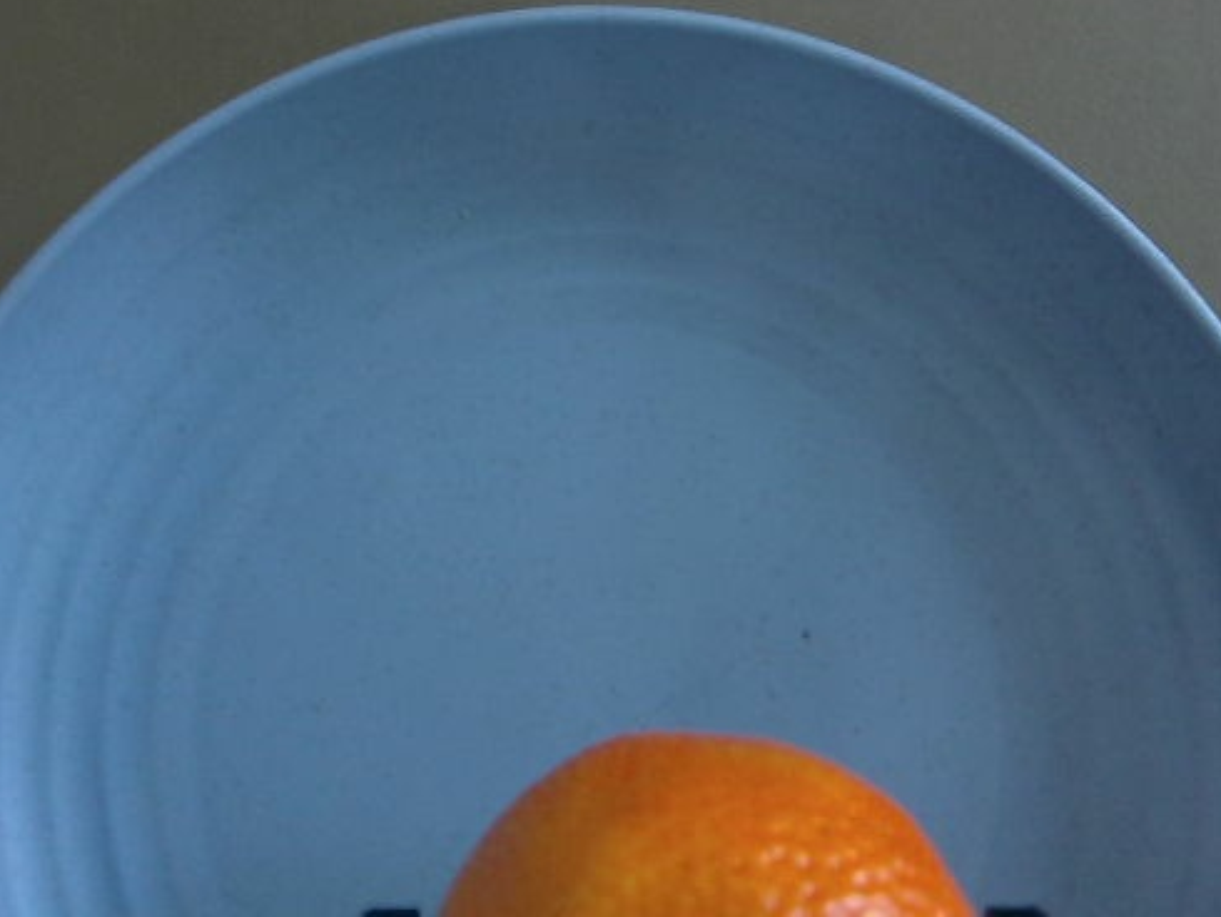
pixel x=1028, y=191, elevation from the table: 1.0 inches
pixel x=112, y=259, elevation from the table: 1.2 inches
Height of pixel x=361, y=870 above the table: 0.0 inches
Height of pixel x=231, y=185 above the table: 1.1 inches
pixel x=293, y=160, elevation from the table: 1.0 inches
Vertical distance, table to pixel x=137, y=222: 1.2 inches
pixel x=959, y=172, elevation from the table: 0.9 inches
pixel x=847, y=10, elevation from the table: 0.0 inches
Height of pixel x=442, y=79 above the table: 1.1 inches
